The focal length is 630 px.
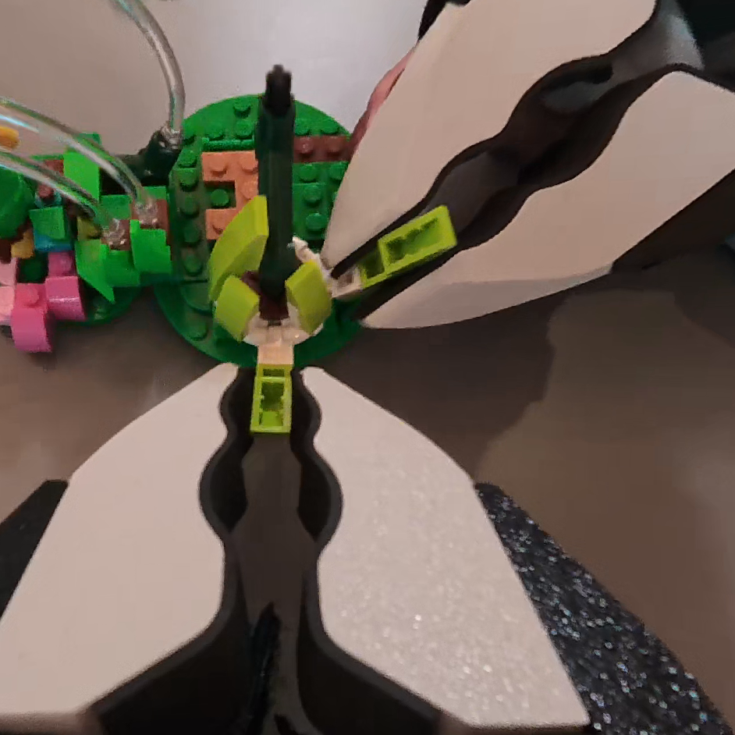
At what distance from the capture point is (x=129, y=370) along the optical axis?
16.0 centimetres

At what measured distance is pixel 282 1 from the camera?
25.7 centimetres

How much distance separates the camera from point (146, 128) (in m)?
0.203

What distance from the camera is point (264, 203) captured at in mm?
133

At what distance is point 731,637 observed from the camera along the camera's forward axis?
18.3cm

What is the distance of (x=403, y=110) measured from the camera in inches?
5.42

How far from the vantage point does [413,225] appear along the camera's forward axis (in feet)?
0.445

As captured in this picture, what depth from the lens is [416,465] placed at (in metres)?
0.100

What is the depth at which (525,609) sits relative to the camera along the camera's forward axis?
0.077 metres
